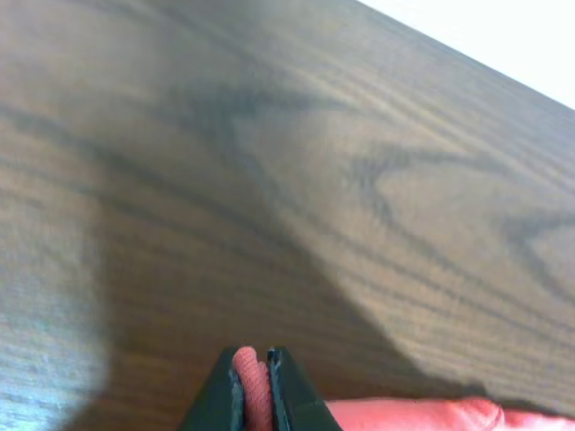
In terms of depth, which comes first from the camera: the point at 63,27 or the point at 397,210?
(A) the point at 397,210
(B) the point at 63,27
B
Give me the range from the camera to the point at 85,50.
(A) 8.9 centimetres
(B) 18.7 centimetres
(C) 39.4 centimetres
B
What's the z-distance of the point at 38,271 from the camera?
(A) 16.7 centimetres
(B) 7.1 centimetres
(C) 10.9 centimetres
A
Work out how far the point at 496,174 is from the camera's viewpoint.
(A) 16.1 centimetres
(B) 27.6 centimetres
B
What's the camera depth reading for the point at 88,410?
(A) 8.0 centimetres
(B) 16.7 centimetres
B
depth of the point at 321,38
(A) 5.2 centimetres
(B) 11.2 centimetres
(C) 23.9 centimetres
C
